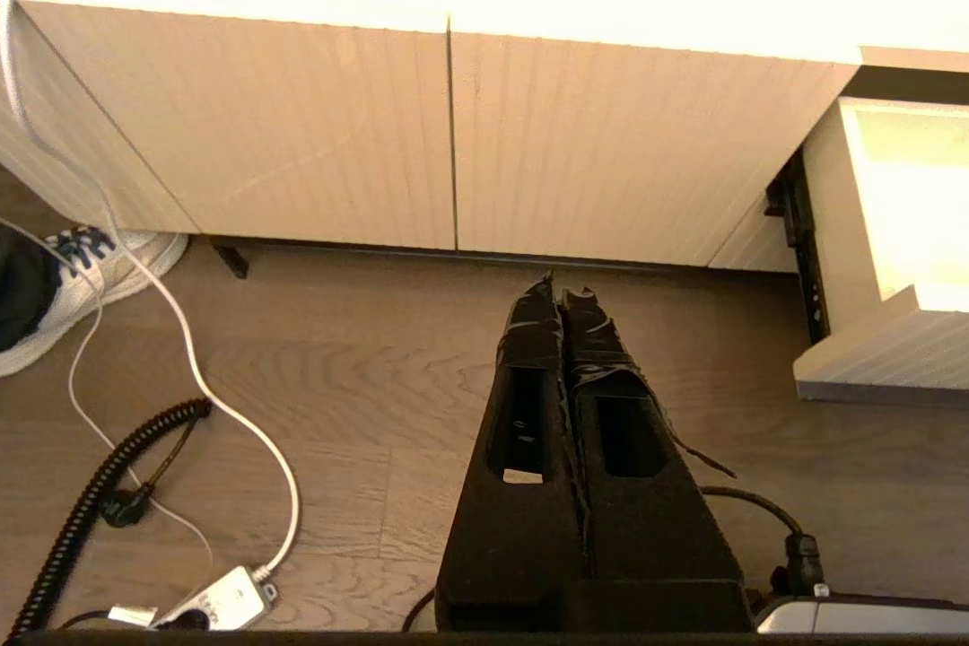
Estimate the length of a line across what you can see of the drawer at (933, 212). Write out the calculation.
Real size ≈ 23.4 cm
Edge pixels: (933, 104), (933, 388)
Size in pixels = 388 - 104 = 284 px
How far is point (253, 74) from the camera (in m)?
0.454
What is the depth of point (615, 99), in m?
0.462
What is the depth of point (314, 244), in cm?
83.3
